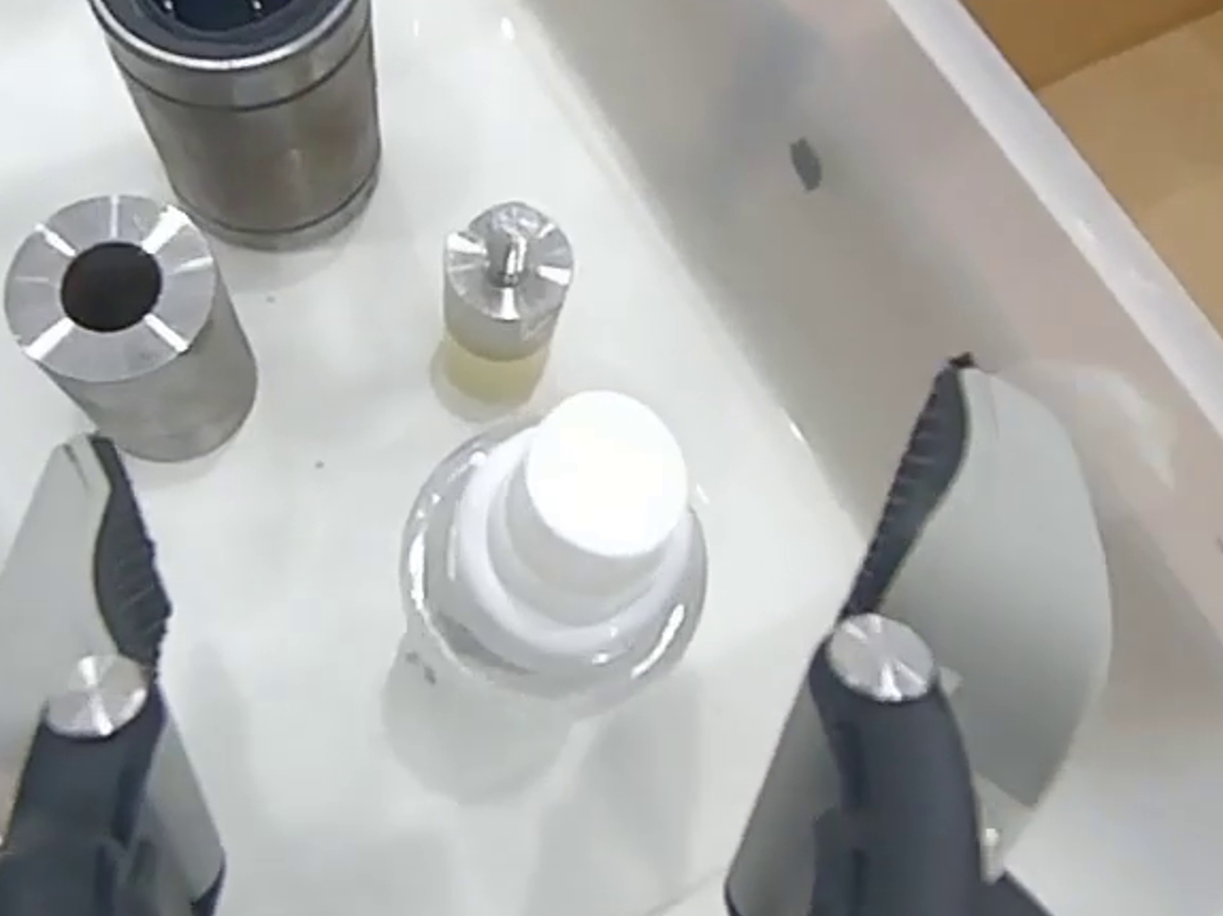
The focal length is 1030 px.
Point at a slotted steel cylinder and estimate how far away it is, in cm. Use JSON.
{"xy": [128, 348], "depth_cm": 17.9}
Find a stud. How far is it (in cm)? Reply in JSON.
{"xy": [501, 299], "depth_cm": 19.3}
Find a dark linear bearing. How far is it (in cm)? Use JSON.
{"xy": [231, 41], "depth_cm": 17.8}
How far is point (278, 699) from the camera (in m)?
0.213
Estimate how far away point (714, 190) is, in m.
0.231
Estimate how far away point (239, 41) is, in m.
0.178
